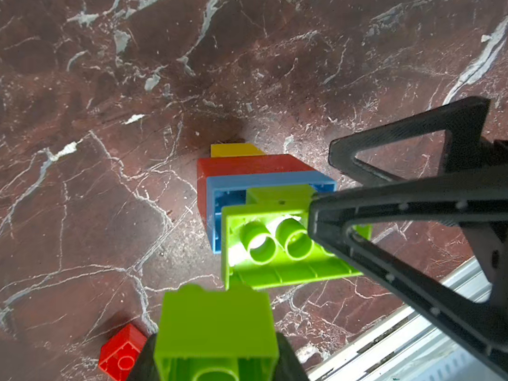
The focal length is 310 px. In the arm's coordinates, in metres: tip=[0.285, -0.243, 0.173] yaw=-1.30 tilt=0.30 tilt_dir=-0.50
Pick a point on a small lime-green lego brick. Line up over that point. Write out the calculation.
Small lime-green lego brick: pixel (214, 344)
Where the gripper would land: (216, 345)
Error right in the image ≈ -0.003 m
Error up in the image ≈ 0.012 m
Image right, in the arm's axes = (cos(yaw), sin(yaw)) = (cos(-1.30), sin(-1.30)) = (0.267, -0.964)
Image up, in the arm's axes = (-sin(yaw), cos(yaw)) = (0.964, 0.267)
Move = error right * image right + error up * image up = -0.003 * (0.267, -0.964) + 0.012 * (0.964, 0.267) = (0.011, 0.006) m
New position = tip + move = (0.285, -0.243) + (0.011, 0.006) = (0.296, -0.237) m
Distance to move = sqrt(0.011^2 + 0.006^2) = 0.013 m
Lined up before the move (within 0.02 m)? 0.013 < 0.02, so yes
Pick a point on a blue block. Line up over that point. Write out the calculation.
Blue block: pixel (227, 188)
Where the gripper would land: (216, 345)
Error right in the image ≈ 0.018 m
Error up in the image ≈ 0.028 m
Image right, in the arm's axes = (cos(yaw), sin(yaw)) = (cos(-1.30), sin(-1.30)) = (0.267, -0.964)
Image up, in the arm's axes = (-sin(yaw), cos(yaw)) = (0.964, 0.267)
Move = error right * image right + error up * image up = 0.018 * (0.267, -0.964) + 0.028 * (0.964, 0.267) = (0.032, -0.010) m
New position = tip + move = (0.285, -0.243) + (0.032, -0.010) = (0.317, -0.253) m
Distance to move = sqrt(0.032^2 + (-0.010)^2) = 0.034 m
Lined up before the move (within 0.02 m)? 0.034 >= 0.02, so no
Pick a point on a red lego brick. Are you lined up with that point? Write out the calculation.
Red lego brick: pixel (119, 353)
Where the gripper would land: (216, 345)
Error right in the image ≈ -0.050 m
Error up in the image ≈ -0.125 m
Image right, in the arm's axes = (cos(yaw), sin(yaw)) = (cos(-1.30), sin(-1.30)) = (0.267, -0.964)
Image up, in the arm's axes = (-sin(yaw), cos(yaw)) = (0.964, 0.267)
Move = error right * image right + error up * image up = -0.050 * (0.267, -0.964) + (-0.125) * (0.964, 0.267) = (-0.134, 0.015) m
New position = tip + move = (0.285, -0.243) + (-0.134, 0.015) = (0.151, -0.228) m
Distance to move = sqrt((-0.134)^2 + 0.015^2) = 0.135 m
Lined up (within 0.02 m)? 0.135 >= 0.02, so no
